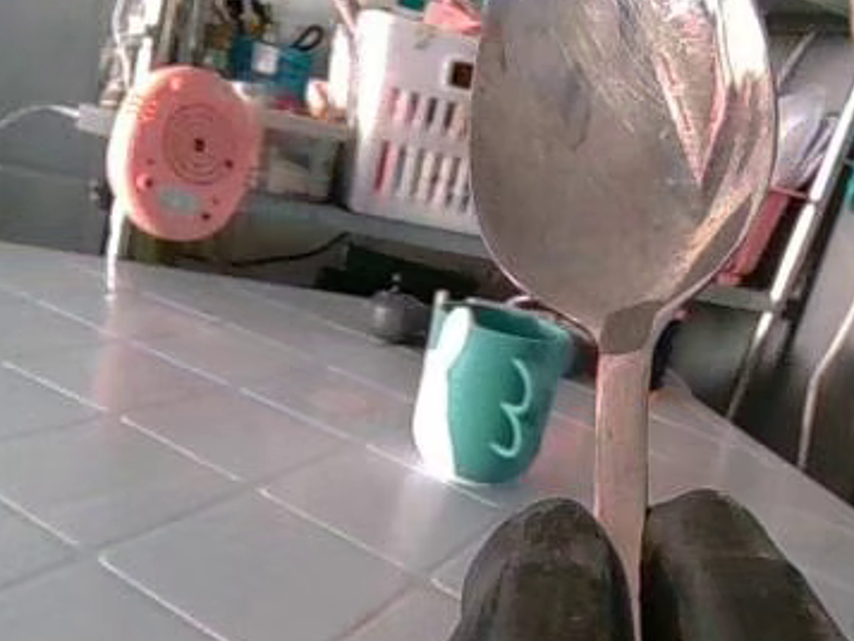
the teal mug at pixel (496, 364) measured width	7.7 centimetres.
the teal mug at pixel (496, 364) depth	53.5 centimetres.
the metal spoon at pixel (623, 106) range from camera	12.1 centimetres.
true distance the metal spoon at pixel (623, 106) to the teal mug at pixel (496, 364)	41.5 centimetres.
